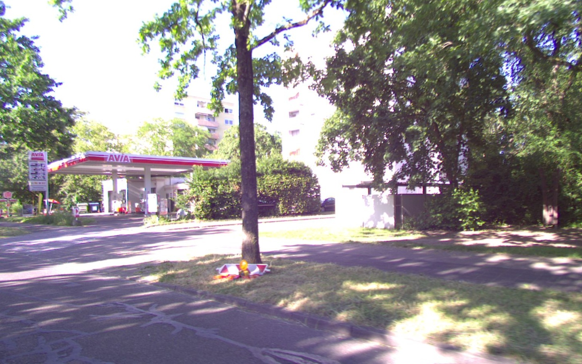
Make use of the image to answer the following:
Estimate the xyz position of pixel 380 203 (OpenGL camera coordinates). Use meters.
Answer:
(4.16, -0.98, -18.48)

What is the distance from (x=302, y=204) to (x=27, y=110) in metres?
19.1

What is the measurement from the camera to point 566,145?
18.6m

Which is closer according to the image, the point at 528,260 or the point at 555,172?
the point at 528,260

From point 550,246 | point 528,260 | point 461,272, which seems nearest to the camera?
point 461,272

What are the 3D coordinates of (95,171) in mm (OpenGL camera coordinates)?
(-20275, 1007, -42225)

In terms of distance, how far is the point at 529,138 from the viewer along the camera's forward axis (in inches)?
872

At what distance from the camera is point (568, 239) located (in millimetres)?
13397

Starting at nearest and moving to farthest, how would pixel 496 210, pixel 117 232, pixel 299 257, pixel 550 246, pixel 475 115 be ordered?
pixel 299 257, pixel 550 246, pixel 475 115, pixel 496 210, pixel 117 232

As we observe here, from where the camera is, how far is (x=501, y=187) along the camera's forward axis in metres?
18.7

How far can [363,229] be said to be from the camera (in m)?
18.4

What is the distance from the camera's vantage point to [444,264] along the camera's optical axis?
839 cm

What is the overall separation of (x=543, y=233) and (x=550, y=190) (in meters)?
2.68

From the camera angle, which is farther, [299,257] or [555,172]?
[555,172]

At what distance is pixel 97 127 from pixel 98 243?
224ft

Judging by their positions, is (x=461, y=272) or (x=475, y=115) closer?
(x=461, y=272)

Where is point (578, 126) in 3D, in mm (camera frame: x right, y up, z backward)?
(13490, 2545, -18830)

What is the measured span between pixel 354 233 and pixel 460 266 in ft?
27.3

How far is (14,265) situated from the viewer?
11.4 metres

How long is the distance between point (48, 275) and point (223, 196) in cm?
1805

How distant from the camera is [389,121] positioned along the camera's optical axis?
1413cm

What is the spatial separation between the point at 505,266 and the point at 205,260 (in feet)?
22.3

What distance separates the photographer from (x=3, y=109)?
26079 millimetres
